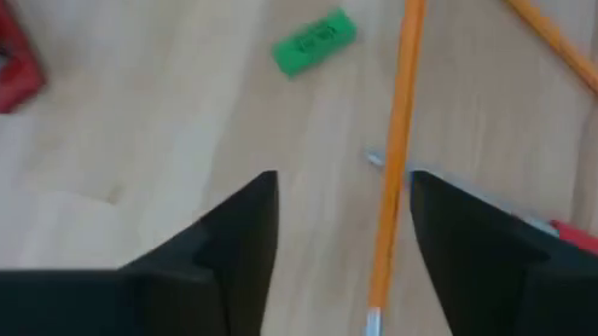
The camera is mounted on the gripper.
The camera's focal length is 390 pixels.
the green eraser at (301, 51) aperture needed ... 22 millimetres.
length of the green eraser at (301, 51) ... 49 millimetres.
